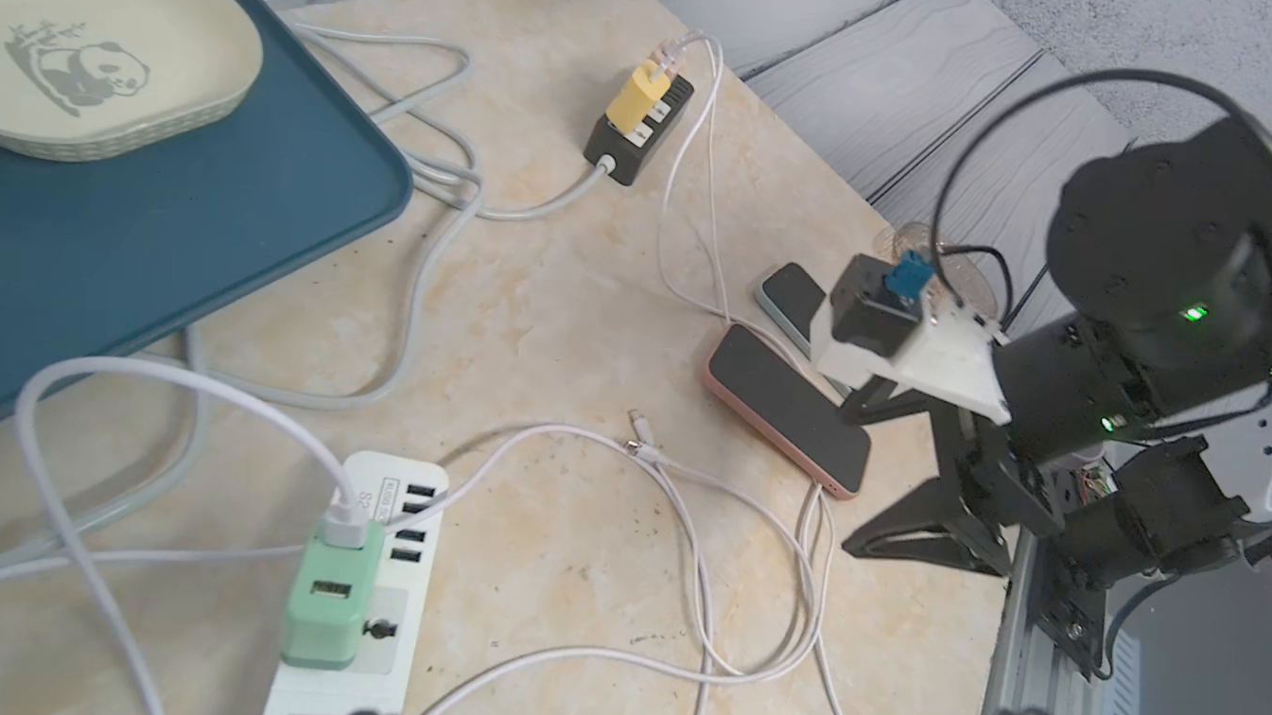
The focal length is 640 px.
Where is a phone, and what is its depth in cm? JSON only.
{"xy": [773, 397], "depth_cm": 47.4}
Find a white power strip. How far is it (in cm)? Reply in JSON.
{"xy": [312, 697], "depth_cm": 24.2}
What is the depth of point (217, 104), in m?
0.33
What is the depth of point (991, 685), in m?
0.46
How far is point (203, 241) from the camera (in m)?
0.33
